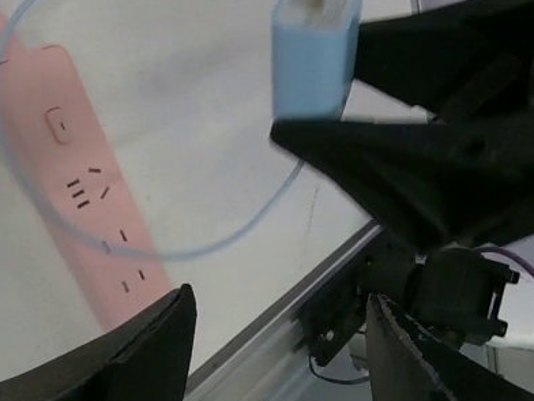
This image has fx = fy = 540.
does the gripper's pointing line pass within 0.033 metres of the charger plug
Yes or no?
No.
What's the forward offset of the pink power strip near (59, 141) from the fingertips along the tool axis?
Approx. 0.132 metres.
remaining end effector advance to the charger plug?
Approx. 0.076 metres.
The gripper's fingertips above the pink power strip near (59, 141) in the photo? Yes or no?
No.
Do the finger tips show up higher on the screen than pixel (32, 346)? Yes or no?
Yes.
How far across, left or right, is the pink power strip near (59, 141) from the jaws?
0.121 metres left.
